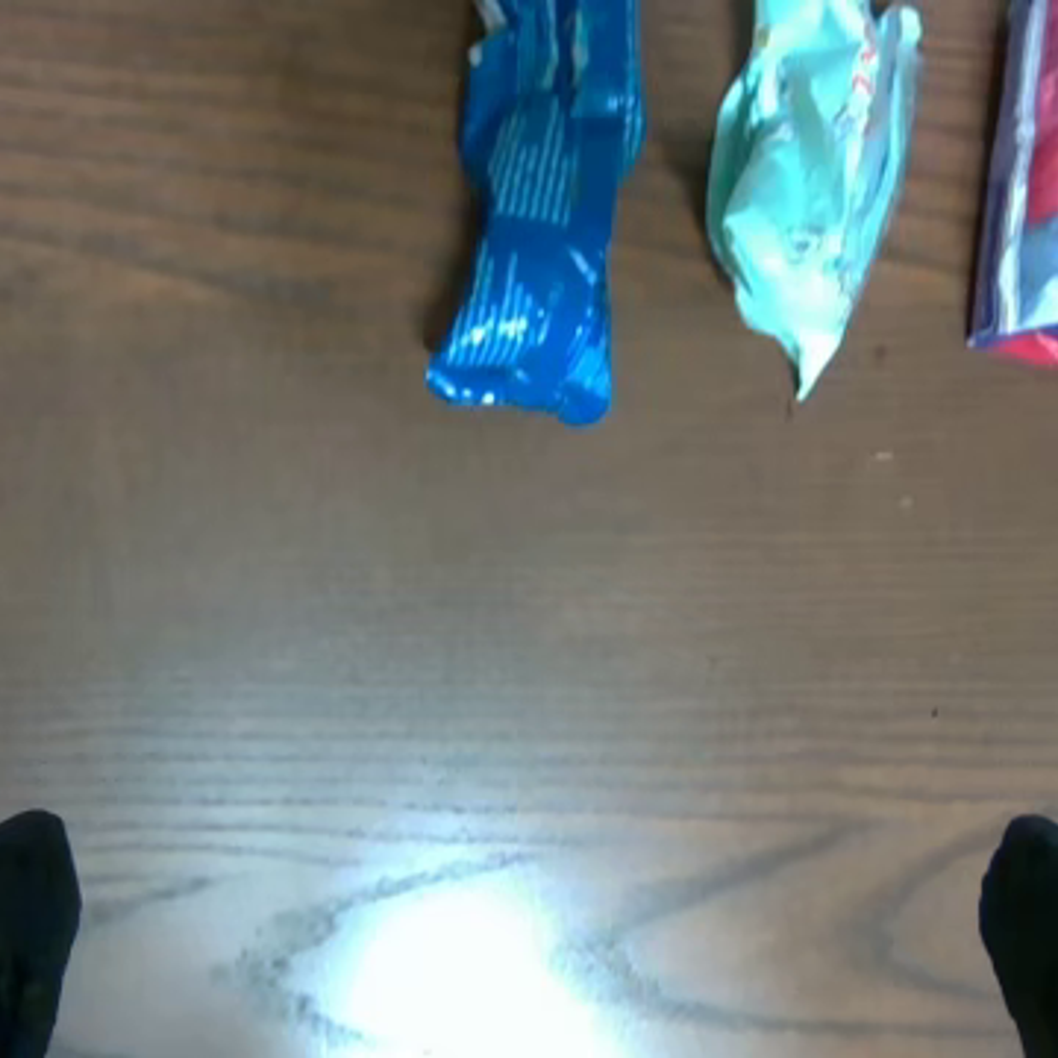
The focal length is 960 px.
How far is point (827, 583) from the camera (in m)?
0.326
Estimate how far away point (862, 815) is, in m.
0.332
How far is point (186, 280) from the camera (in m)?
0.289
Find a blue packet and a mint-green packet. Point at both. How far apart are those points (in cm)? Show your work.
Blue packet: at (553, 130), depth ~ 27.4 cm
Mint-green packet: at (821, 98), depth ~ 27.9 cm
Difference across the image ~ 7.9 cm
Depth difference = 27.9 - 27.4 = 0.5 cm
Straight-line distance = sqrt(difference across the image**2 + depth difference**2) = sqrt(7.9**2 + 0.5**2) = 7.9 cm
